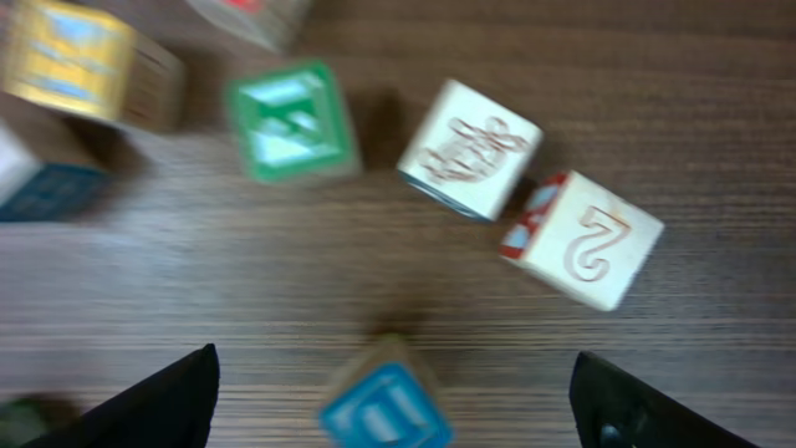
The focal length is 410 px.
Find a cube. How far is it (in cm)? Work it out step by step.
Pixel: (581, 238)
Edges: (554, 285), (609, 192)
Size in the image = sqrt((609 - 554)^2 + (285 - 192)^2) = 108 px
Real size: about 3.2 cm
Distance = focal length * real size / size in the image = 410 * 3.2 / 108 = 12.1 cm
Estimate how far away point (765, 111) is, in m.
0.147
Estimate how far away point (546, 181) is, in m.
0.140
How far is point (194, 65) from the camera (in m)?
0.151
